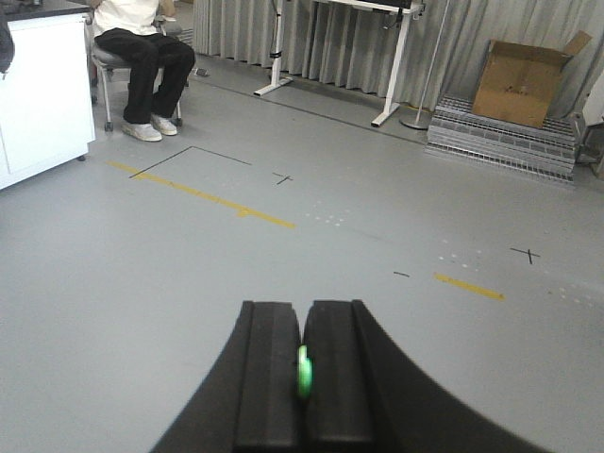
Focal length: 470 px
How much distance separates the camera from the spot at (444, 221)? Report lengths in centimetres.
Estimated at 236.9 centimetres.

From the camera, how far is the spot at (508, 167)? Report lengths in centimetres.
I'd say 307.8 centimetres.

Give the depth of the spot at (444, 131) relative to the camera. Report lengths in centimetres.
About 322.3 centimetres.

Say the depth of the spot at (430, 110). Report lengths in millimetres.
It's 3916 millimetres away.

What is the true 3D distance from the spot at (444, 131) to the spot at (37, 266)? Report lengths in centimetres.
It comes to 258.0 centimetres.

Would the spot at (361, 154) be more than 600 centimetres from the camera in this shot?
No.

